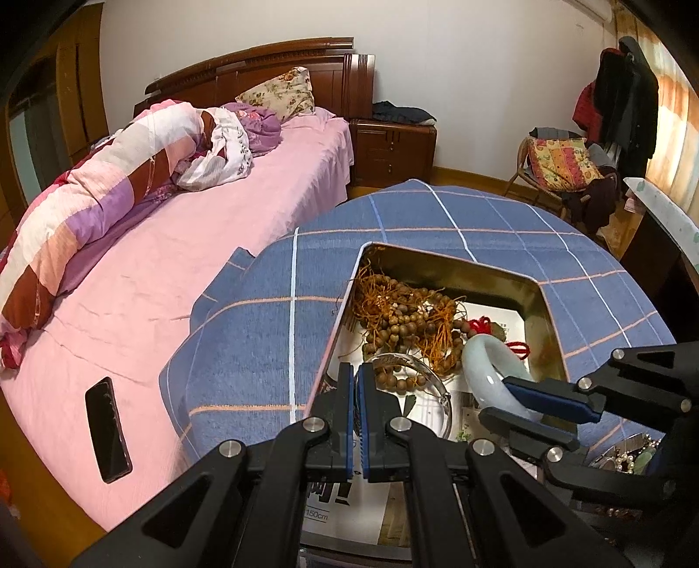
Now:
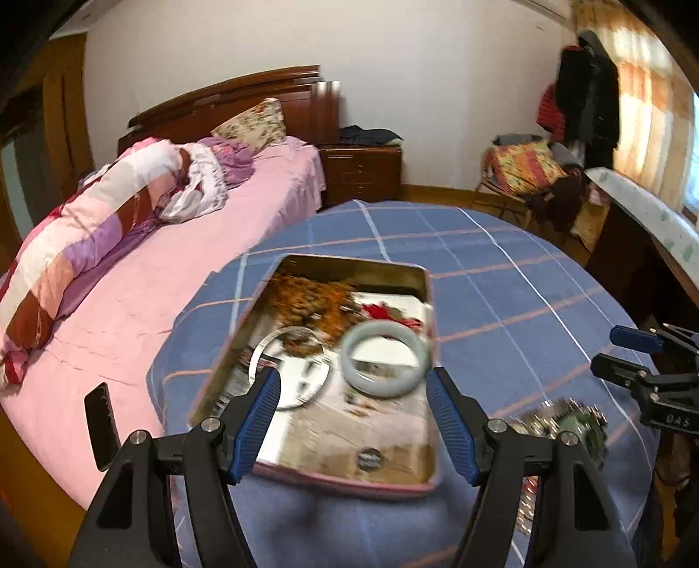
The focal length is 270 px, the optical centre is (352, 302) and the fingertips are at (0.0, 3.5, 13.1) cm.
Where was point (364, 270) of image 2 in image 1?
[455, 272]
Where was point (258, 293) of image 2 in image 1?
[346, 300]
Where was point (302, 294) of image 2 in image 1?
[390, 299]
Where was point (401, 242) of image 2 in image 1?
[481, 237]
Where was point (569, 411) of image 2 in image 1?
[643, 446]
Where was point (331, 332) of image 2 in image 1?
[435, 356]
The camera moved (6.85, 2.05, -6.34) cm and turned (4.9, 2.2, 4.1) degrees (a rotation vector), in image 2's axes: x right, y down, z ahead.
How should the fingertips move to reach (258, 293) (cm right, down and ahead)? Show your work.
Same point in image 1: (346, 300)
Lens distortion: small
Without the rotation = (346, 300) rotated by (-4.9, -2.2, -4.1) degrees = (336, 324)
Shift in x = 336 - 258 = 78 px
Pixels from centre = 336 - 352 = -16 px
Depth = (focal length * move right - pixels from centre * move ahead) / shift = (270 * 6.85 - (-16) * (-6.34)) / 78 = (1849.5 - 101.44) / 78 = 1748.06 / 78 = 22.4 cm
Right of the camera ~ -8.1 cm
Down from the camera ~ -0.7 cm
Offset = (right, down, depth) - fingertips = (-8.1, -0.7, 22.4) - (0.0, 3.5, 13.1) = (-8.1, -4.2, 9.3) cm
Would the fingertips close on that exact spot? no
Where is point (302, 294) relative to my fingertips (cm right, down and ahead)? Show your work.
Same point in image 1: (390, 299)
Lens distortion: small
Without the rotation = (390, 299) rotated by (-4.9, -2.2, -4.1) degrees = (380, 320)
Shift in x = 380 - 302 = 78 px
Pixels from centre = 380 - 352 = 28 px
Depth = (focal length * move right - pixels from centre * move ahead) / shift = (270 * 6.85 - 28 * (-6.34)) / 78 = (1849.5 - (-177.52)) / 78 = 2027.02 / 78 = 26.0 cm
Right of the camera = (x - centre x) * depth / focal length = (302 - 352) * 26.0 / 270 = -4.8 cm
Down from the camera = (y - centre y) * depth / focal length = (294 - 302) * 26.0 / 270 = -0.8 cm
Offset = (right, down, depth) - fingertips = (-4.8, -0.8, 26.0) - (0.0, 3.5, 13.1) = (-4.8, -4.3, 12.9) cm
Would the fingertips close on that exact spot? no
